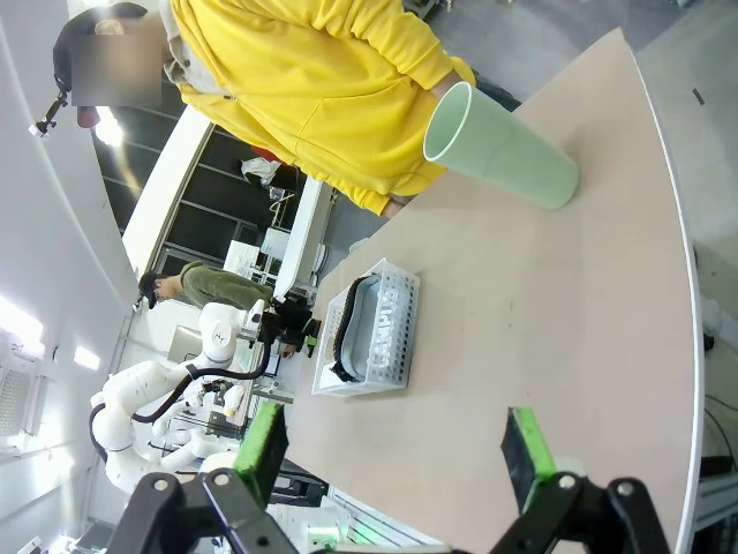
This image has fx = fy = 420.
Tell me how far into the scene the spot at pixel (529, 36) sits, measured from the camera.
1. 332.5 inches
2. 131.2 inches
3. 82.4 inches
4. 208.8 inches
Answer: 3.
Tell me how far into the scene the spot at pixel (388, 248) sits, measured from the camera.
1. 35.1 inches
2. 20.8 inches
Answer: 1.
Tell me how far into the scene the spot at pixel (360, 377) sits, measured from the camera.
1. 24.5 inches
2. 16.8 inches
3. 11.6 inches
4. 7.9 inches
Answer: 1.
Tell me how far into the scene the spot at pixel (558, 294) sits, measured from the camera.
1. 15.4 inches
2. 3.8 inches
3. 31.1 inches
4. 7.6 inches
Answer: 1.
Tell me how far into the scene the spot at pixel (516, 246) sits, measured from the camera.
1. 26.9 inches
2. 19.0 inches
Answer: 2.
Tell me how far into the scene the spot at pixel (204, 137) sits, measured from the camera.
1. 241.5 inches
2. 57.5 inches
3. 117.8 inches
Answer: 1.
